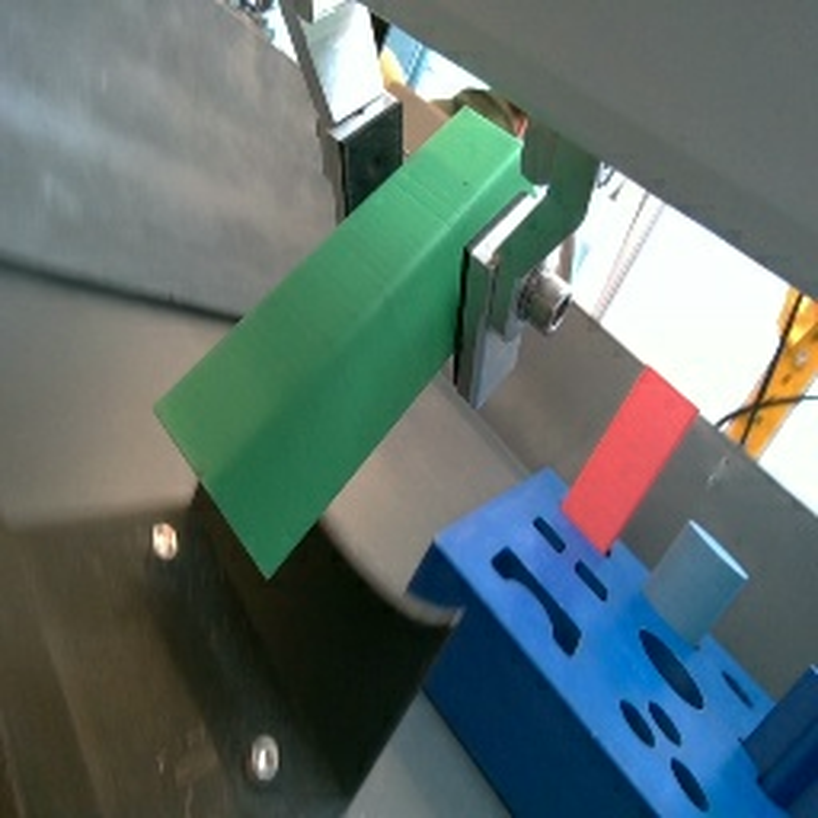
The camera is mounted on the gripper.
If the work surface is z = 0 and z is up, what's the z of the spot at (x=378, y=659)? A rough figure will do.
0.04 meters
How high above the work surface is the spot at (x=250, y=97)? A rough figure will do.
0.12 meters
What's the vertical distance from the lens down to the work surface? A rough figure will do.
0.14 meters
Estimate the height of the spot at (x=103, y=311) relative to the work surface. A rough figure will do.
0.00 meters
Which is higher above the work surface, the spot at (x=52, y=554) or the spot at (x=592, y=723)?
the spot at (x=592, y=723)
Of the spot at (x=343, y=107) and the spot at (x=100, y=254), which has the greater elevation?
the spot at (x=343, y=107)
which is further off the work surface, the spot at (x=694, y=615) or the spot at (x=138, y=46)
the spot at (x=138, y=46)
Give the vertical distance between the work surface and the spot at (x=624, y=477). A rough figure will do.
0.09 meters
